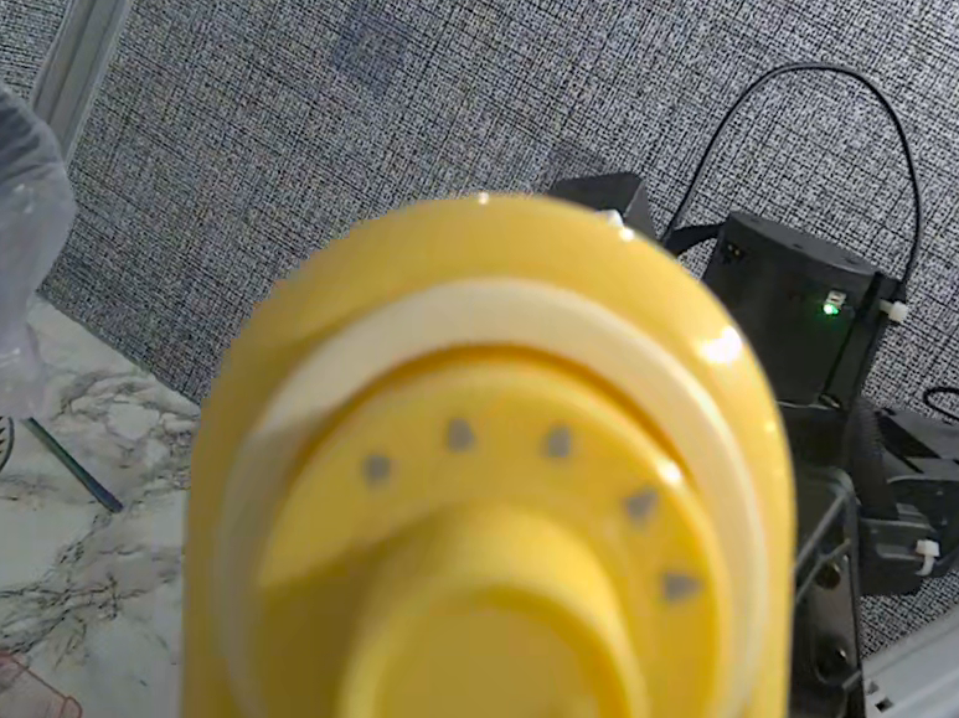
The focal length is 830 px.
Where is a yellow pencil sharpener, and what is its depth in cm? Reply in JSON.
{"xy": [490, 572], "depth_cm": 5.4}
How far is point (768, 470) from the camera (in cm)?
6.7
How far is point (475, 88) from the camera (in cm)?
73.8
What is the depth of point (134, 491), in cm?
60.3
